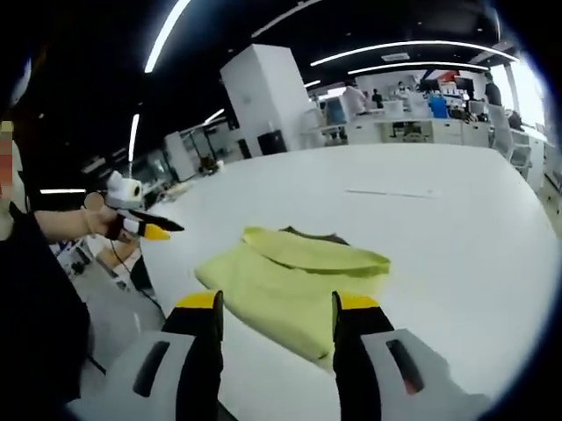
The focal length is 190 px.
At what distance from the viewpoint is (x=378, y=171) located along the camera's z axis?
1.919 feet

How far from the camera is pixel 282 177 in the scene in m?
0.849

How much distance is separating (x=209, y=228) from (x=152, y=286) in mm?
283

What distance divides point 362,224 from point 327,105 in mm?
2449

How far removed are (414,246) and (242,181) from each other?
0.921 m

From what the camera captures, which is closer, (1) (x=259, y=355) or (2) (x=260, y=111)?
(1) (x=259, y=355)

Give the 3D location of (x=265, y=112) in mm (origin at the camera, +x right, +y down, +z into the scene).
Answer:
(-195, -1645, 2802)

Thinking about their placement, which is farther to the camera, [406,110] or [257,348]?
[406,110]

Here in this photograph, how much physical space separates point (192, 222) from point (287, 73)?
3250mm

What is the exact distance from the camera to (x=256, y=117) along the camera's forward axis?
296.1 centimetres

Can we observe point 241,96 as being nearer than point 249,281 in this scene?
No

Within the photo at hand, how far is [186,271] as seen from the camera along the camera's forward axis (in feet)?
1.400

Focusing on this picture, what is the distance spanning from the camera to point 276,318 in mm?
243

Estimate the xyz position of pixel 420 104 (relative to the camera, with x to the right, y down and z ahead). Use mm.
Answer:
(1697, -1264, 1440)

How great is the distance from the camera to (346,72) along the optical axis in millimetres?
4686

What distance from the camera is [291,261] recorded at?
33.8 centimetres

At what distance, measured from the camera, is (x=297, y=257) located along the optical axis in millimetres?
345

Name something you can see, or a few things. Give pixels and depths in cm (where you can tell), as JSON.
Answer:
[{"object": "dark sleeve", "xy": [35, 316]}, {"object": "white pillar", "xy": [268, 101], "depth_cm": 264.3}, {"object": "table", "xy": [457, 228]}]
